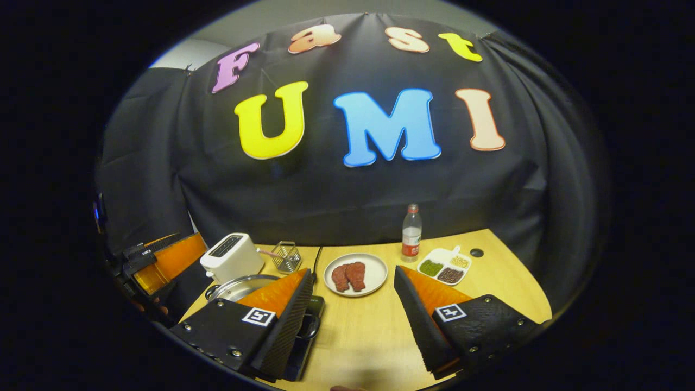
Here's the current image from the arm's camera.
Q1. What depth does the camera see the spot at pixel (306, 233) at? Answer in inches. Number only.
A1. 27.7

Q2. What depth does the camera see the toaster @ (231, 256) at? Answer in inches. Number only.
A2. 16.4

Q3. What depth does the camera see the spot at pixel (394, 158) at? Answer in inches. Number only.
A3. 22.4

Q4. What depth does the camera see the spot at pixel (254, 260) at? Answer in inches. Number only.
A4. 20.7

Q5. What depth does the camera see the spot at pixel (452, 118) at? Answer in inches. Number only.
A5. 19.1

